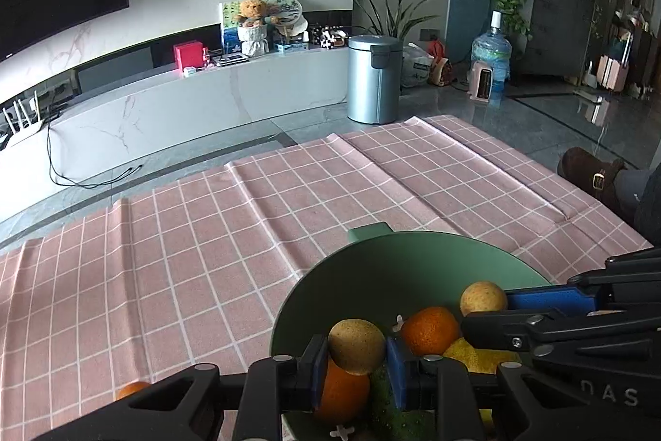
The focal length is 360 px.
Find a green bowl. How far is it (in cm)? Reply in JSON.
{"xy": [398, 269], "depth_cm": 26.9}
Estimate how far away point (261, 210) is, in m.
0.40
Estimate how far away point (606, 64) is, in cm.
273.2
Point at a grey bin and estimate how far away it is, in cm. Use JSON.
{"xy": [374, 79], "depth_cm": 141.7}
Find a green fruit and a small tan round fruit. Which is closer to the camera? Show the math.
Green fruit: pixel (398, 418), depth ≈ 18.5 cm
Small tan round fruit: pixel (357, 346), depth ≈ 14.4 cm
Depths: 14.4 < 18.5
Closer: small tan round fruit
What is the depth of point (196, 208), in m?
0.41
